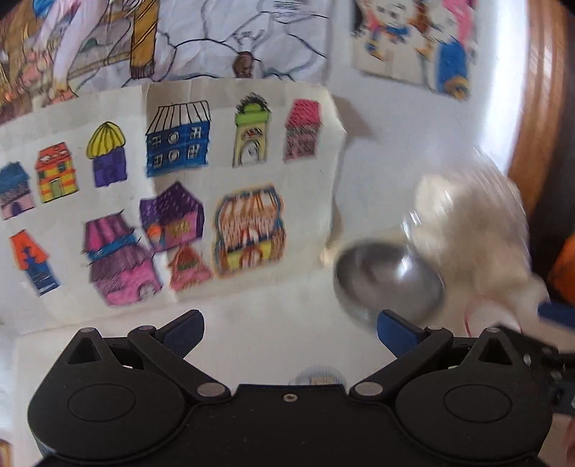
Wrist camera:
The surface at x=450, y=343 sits 7.9 centimeters from the camera.
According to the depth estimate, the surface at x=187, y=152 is 20.8 centimeters from the camera.
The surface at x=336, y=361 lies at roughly 24.1 centimeters from the camera.
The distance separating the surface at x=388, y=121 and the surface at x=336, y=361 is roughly 27.2 centimeters.
